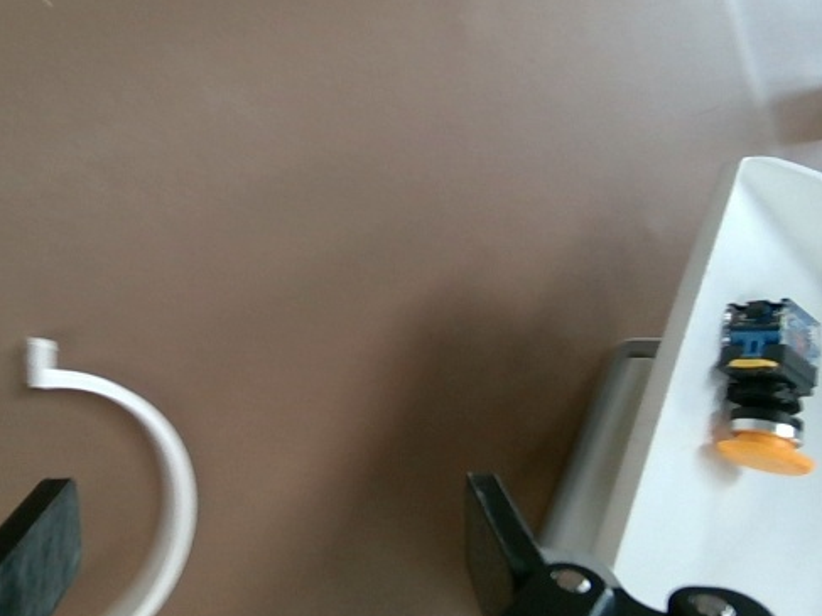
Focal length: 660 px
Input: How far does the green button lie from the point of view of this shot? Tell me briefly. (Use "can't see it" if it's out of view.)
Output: can't see it
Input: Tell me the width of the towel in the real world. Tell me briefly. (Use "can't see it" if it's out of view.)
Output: can't see it
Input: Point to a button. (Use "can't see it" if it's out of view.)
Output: <768, 399>
